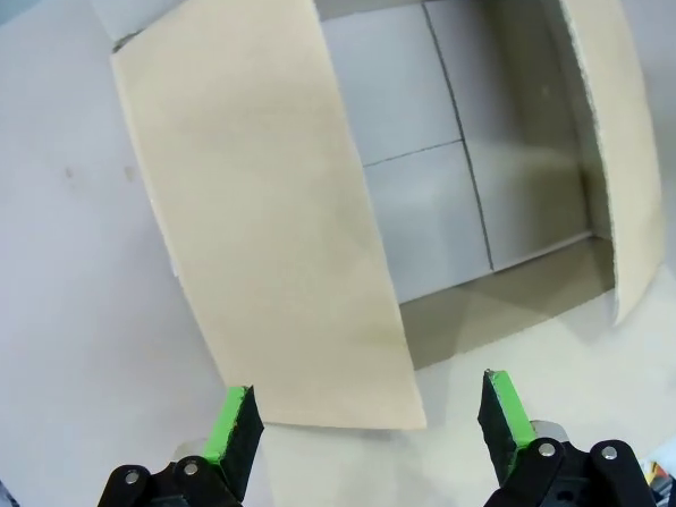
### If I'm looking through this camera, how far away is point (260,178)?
The depth is 18.5 cm.

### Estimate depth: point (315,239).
About 18.6 cm from the camera.

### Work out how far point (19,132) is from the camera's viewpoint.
It's about 27.7 cm away.

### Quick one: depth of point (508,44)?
Roughly 31.3 cm.

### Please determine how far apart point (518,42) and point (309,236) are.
That's roughly 28.5 cm.

